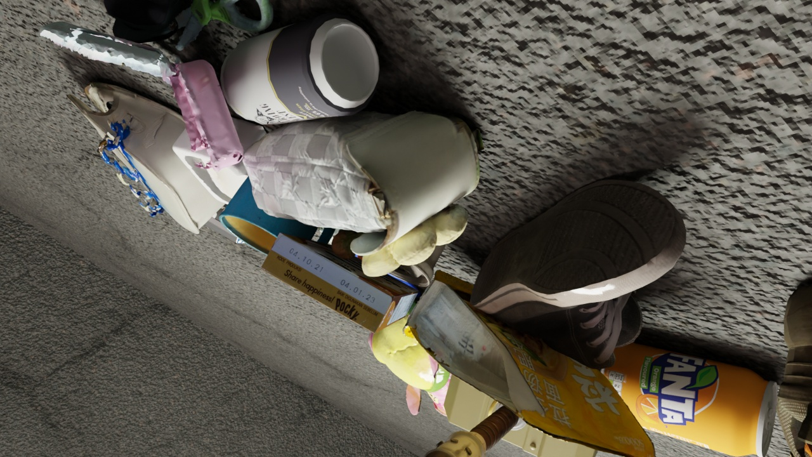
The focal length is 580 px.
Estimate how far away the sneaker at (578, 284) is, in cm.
44.0
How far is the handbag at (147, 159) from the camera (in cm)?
70.6
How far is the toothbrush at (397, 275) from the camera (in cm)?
70.3
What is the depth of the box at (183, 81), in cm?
45.4
